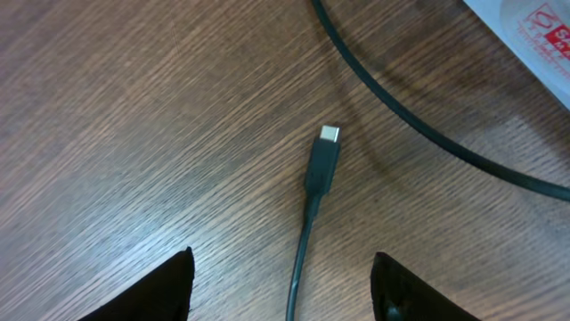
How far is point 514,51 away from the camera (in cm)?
11.1

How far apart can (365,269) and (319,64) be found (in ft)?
0.313

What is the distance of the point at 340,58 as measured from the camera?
130 millimetres

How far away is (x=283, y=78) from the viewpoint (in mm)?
134

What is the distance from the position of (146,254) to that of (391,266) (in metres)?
0.123

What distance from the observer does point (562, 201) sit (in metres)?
0.117

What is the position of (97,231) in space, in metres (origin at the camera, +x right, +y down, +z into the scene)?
(-0.098, 0.038, 0.153)

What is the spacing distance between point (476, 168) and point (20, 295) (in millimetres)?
245

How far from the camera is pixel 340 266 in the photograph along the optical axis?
5.20 inches

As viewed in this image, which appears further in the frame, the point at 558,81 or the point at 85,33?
the point at 85,33

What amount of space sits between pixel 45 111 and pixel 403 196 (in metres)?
0.190

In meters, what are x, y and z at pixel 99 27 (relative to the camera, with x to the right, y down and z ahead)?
(-0.096, -0.069, 0.150)

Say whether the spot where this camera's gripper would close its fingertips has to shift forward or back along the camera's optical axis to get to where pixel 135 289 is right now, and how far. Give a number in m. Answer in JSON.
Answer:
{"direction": "back", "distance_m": 0.028}

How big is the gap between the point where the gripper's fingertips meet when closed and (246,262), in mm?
50

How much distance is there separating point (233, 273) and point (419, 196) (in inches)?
3.69

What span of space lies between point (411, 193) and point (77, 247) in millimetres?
174

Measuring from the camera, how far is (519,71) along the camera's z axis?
11.8cm

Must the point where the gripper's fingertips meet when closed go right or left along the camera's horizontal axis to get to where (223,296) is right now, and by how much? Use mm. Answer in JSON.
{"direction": "left", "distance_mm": 28}

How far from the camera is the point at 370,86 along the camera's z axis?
0.126m

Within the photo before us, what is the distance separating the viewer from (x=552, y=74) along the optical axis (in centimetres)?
10.3

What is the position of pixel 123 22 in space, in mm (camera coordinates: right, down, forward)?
(-82, -70, 147)

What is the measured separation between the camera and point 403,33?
0.125 m

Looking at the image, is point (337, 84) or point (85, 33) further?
point (85, 33)

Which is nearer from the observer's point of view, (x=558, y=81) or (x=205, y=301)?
(x=558, y=81)

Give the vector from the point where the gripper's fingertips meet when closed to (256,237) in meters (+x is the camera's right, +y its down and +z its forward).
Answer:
(-0.012, 0.002, 0.044)
